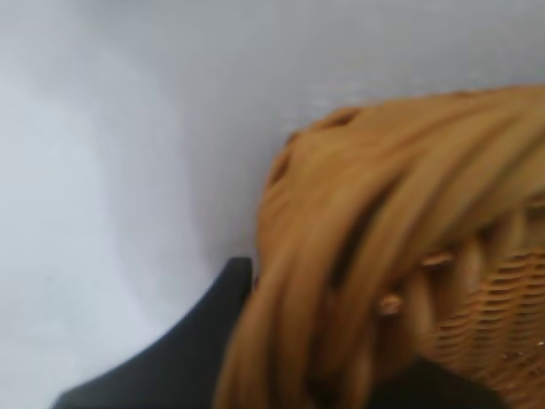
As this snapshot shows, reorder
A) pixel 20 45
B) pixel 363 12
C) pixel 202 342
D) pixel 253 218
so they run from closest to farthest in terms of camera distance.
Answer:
pixel 202 342
pixel 20 45
pixel 363 12
pixel 253 218

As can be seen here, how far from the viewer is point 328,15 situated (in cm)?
13.8

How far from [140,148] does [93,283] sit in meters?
0.052

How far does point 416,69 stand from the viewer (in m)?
0.155

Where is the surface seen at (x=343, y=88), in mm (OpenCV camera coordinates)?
(23, -38, 150)

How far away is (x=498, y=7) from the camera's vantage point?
15.2 centimetres

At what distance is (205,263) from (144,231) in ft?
0.084

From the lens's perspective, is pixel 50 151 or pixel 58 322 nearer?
pixel 50 151

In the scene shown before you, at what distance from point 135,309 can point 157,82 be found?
82 mm

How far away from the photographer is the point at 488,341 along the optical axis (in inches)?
7.67

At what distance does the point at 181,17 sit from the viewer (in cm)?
12.8

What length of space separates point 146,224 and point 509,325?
15.2cm

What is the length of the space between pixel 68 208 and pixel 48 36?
0.167ft

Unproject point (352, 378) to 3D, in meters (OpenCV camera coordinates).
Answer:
(0.011, 0.024, 0.063)

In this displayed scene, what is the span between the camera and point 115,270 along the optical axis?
0.159m

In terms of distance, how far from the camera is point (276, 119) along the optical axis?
149mm

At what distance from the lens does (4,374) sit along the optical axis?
16.6 centimetres

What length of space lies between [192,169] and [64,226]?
0.044m

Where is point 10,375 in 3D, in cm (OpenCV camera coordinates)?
(-9.3, 6.1, 16.6)

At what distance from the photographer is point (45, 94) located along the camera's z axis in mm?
128

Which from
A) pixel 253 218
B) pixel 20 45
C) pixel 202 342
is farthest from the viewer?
pixel 253 218

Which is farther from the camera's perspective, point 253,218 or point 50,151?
point 253,218
